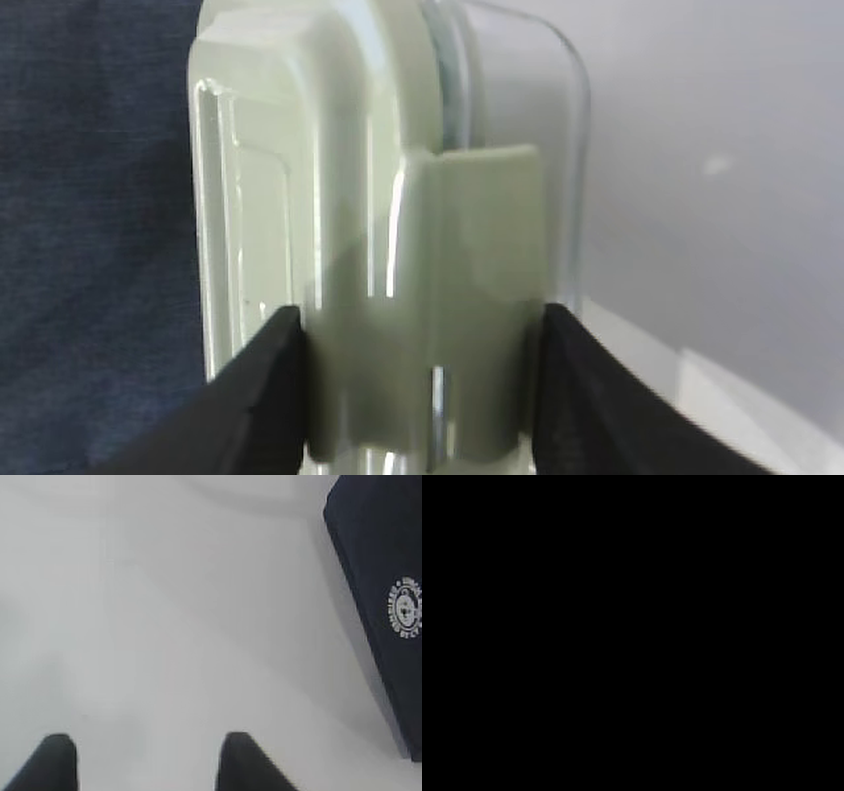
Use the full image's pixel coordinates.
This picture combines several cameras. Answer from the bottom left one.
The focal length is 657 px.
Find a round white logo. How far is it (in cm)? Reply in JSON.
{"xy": [410, 606], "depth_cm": 27.7}
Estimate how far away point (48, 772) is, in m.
0.099
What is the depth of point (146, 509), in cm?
38.7
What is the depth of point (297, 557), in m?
0.365
